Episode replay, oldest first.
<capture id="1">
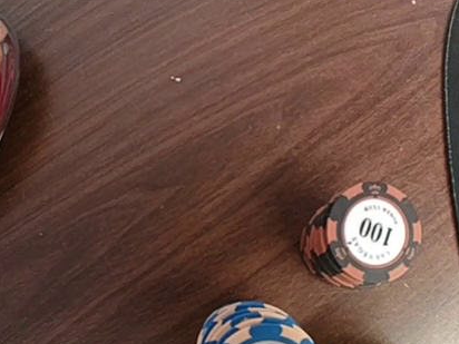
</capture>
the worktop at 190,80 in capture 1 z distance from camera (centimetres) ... 20.2
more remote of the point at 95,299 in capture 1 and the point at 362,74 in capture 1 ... point at 362,74 in capture 1
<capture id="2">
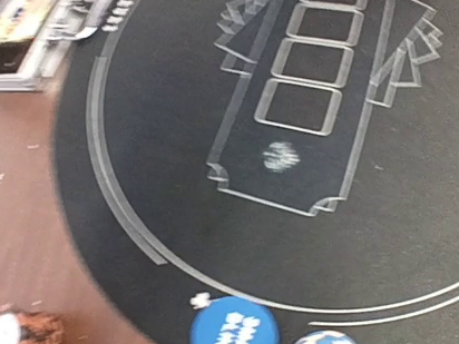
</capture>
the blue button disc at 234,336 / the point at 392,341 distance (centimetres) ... 8.7
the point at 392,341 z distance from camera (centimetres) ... 16.9
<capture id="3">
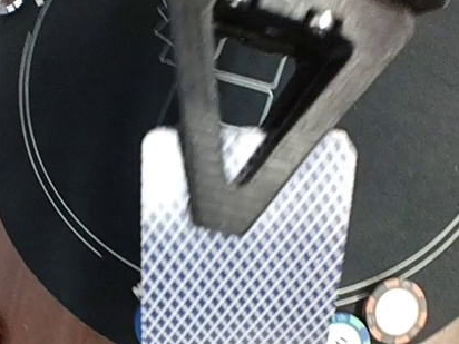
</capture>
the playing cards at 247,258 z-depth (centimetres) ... 11.0
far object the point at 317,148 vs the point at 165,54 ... point at 165,54
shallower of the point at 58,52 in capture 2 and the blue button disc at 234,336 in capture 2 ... blue button disc at 234,336 in capture 2
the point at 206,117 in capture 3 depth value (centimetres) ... 9.6
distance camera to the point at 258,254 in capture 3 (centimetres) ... 11.1
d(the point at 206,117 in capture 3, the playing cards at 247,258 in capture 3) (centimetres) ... 4.4
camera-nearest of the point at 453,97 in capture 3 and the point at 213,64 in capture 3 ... point at 213,64 in capture 3
